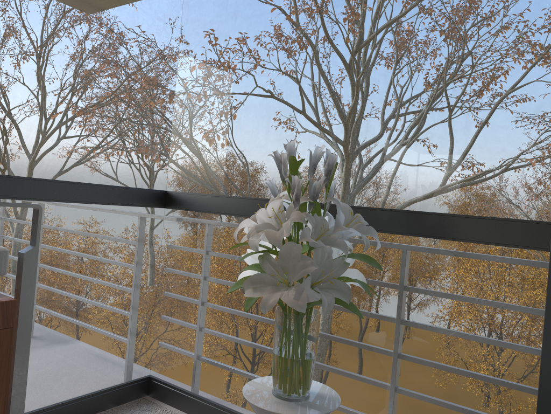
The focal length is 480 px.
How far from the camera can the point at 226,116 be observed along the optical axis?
11.0 meters

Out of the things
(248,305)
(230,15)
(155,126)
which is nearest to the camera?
(248,305)

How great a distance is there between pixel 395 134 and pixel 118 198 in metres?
2.41

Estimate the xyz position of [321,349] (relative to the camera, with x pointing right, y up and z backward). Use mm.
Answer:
(1315, -4189, -13639)

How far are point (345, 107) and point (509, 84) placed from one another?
4.28 feet

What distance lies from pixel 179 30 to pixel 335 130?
233 cm

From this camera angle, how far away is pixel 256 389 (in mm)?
1496

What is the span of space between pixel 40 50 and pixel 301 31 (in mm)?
12182

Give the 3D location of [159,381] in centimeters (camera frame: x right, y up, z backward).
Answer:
(-60, -93, -247)

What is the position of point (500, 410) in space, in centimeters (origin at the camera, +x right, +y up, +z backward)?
(2030, -1874, -4302)

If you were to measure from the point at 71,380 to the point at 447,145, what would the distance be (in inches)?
219

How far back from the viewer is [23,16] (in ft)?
13.4

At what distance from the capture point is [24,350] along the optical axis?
65.1 inches

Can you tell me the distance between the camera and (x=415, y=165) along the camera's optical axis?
660 inches

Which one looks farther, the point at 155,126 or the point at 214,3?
the point at 155,126

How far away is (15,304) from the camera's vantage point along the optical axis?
4.71 feet

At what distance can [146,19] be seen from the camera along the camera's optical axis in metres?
5.04

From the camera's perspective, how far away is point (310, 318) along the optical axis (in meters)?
1.42

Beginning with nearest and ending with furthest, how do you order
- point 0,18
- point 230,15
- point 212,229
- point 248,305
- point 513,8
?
point 248,305 → point 513,8 → point 0,18 → point 230,15 → point 212,229

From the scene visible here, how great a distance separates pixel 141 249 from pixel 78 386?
6.75 ft

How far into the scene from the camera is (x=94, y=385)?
6.52 m

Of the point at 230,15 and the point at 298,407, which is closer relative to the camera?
the point at 298,407

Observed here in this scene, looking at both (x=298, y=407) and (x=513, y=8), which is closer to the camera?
(x=298, y=407)
